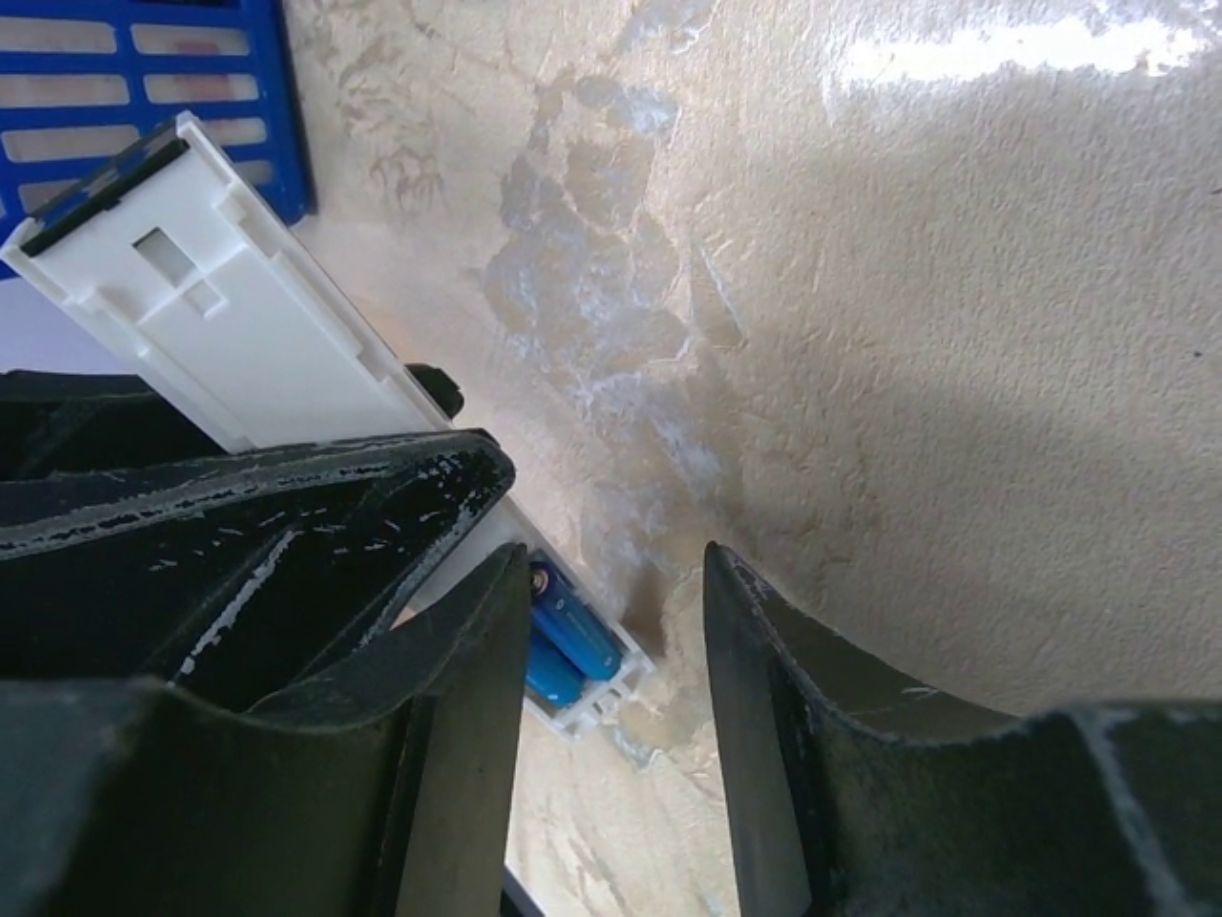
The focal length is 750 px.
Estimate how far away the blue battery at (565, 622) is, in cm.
15.6
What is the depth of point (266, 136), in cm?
28.1
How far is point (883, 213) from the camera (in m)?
0.11
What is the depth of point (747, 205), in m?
0.13
